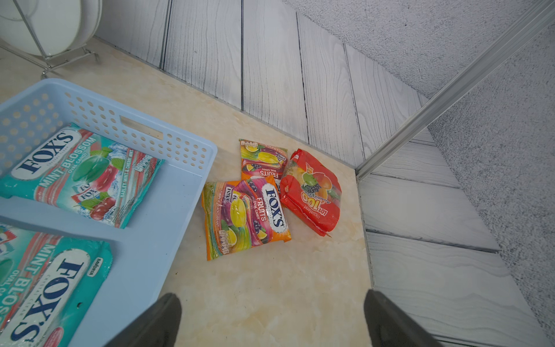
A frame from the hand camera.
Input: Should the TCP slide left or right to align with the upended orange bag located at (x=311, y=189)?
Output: My answer: right.
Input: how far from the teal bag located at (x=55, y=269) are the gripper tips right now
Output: 28.7 cm away.
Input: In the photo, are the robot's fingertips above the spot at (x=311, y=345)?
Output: Yes.
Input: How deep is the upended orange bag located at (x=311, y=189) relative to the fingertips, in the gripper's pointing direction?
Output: It's 30.4 cm.
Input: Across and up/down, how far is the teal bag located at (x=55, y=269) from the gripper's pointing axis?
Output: Shift 25.4 cm left and 9.3 cm down.
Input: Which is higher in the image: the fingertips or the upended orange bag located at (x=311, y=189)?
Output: In the image, the upended orange bag located at (x=311, y=189) appears higher than the fingertips.
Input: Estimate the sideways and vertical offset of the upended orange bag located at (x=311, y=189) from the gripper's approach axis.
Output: You'd move 7.7 cm right and 10.7 cm down.
